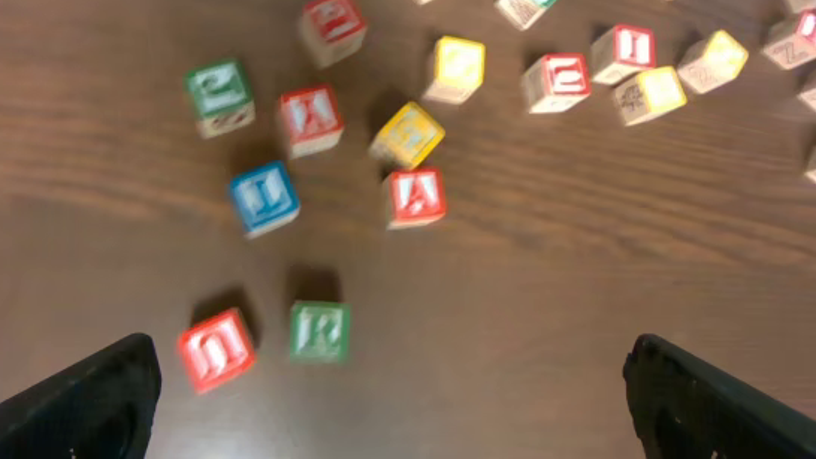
Looking at the gripper, is the yellow-topped cube at x=410, y=135 off to its left or its right? Answer: right
Could you estimate how far the red-lettered cube at x=217, y=353 is from the fingertips of the gripper? Use inches. A rough figure will do. Answer: 7
In the direction the gripper is pointing, how far off is the yellow-topped cube at x=410, y=135? Use inches. A rough figure will do. Answer: 8
